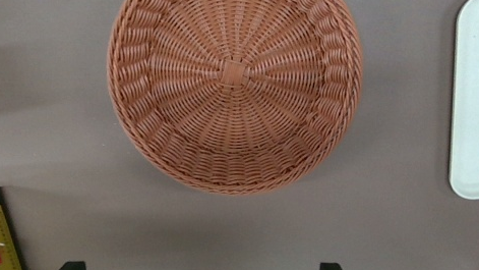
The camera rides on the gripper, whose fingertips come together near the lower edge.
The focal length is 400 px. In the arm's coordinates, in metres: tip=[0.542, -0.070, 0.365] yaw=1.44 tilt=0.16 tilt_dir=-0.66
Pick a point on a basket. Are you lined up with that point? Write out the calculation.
Basket: at (233, 65)
Spot straight below the gripper: (246, 100)
Error right in the picture ≈ -0.016 m
Error up in the picture ≈ 0.043 m
Picture right, in the arm's axes = (cos(yaw), sin(yaw)) = (cos(1.44), sin(1.44)) = (0.130, 0.991)
Picture up, in the arm's axes = (-sin(yaw), cos(yaw)) = (-0.991, 0.130)
Move = error right × picture right + error up × picture up = -0.016 × (0.130, 0.991) + 0.043 × (-0.991, 0.130) = (-0.045, -0.010) m
Goal = tip + move = (0.542, -0.070) + (-0.045, -0.010) = (0.497, -0.080) m
Distance to move = √((-0.045)² + (-0.010)²) = 0.046 m
Lined up (within 0.02 m)? 0.046 ≥ 0.02, so no
